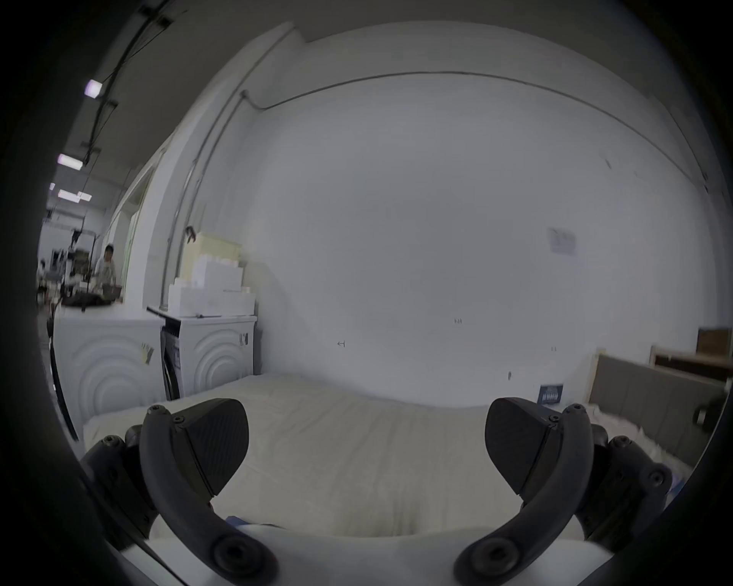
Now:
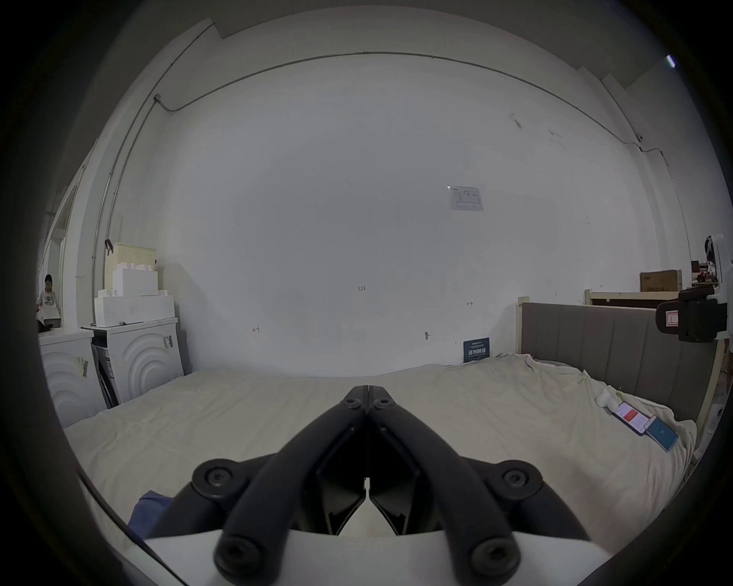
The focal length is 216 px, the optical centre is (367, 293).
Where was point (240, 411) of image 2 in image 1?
[324, 430]
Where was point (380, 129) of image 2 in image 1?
[484, 157]
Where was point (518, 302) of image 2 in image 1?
[595, 353]
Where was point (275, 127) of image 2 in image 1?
[375, 139]
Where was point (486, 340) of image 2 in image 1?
[560, 387]
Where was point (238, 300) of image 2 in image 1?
[327, 312]
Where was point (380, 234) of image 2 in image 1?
[482, 268]
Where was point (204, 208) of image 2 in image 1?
[297, 212]
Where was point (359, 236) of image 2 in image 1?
[461, 267]
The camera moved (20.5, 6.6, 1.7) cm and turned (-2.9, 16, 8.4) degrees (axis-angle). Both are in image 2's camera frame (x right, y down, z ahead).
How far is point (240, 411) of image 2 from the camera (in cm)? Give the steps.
Match in image 1: (324, 430)
Lens distortion: too large to triangulate
Estimated depth ≈ 65.2 cm
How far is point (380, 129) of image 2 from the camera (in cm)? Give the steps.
Match in image 1: (484, 157)
Lens distortion: too large to triangulate
Estimated depth ≈ 114.7 cm
